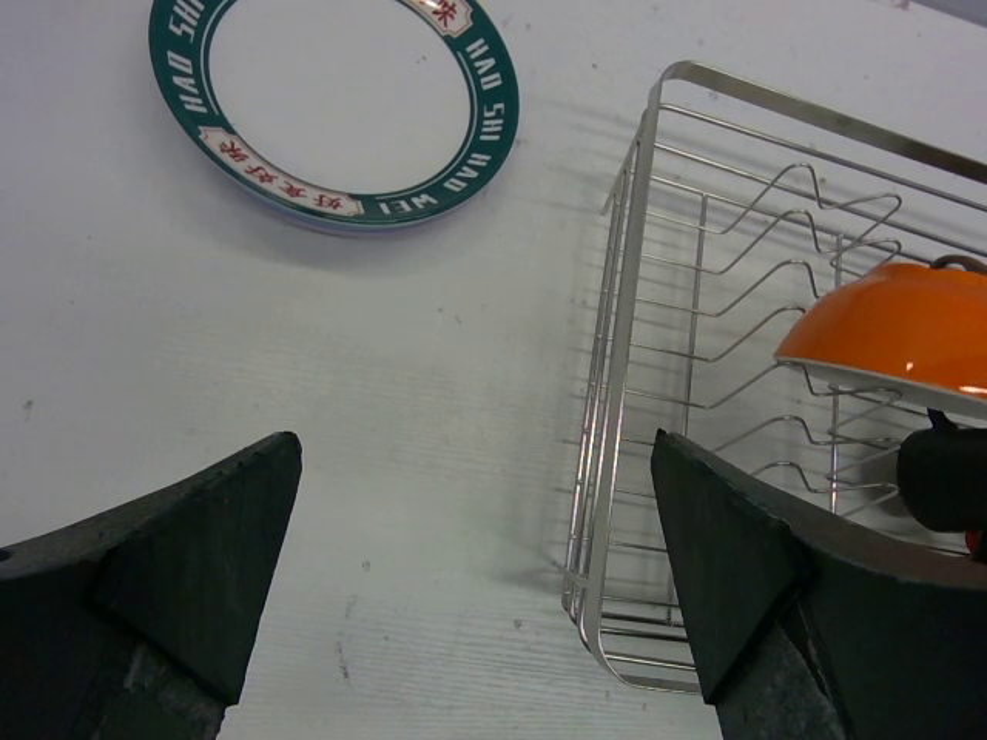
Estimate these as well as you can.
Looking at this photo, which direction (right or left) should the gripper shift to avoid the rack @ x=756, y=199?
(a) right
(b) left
(b) left

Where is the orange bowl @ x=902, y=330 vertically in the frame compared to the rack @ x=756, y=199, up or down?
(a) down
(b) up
(a) down

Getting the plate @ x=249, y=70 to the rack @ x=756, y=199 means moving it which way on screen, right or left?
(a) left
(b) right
(b) right

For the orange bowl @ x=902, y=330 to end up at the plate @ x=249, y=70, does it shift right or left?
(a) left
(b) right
(a) left

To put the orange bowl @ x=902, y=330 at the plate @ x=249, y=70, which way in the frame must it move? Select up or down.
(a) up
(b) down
(a) up

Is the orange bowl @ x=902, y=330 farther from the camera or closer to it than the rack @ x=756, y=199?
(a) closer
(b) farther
(a) closer

